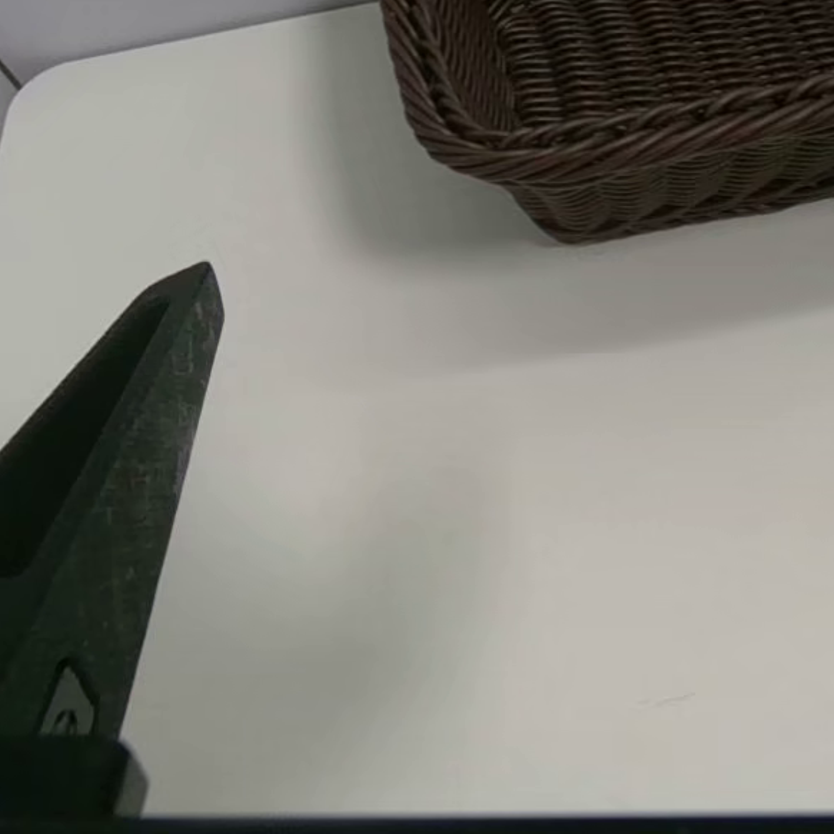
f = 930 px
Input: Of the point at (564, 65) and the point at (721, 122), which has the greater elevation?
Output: The one that's higher is the point at (721, 122).
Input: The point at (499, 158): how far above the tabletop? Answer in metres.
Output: Measured up from the tabletop, the point at (499, 158) is at 0.099 m.
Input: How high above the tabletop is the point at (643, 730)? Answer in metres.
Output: Relative to the tabletop, the height of the point at (643, 730) is 0.000 m.
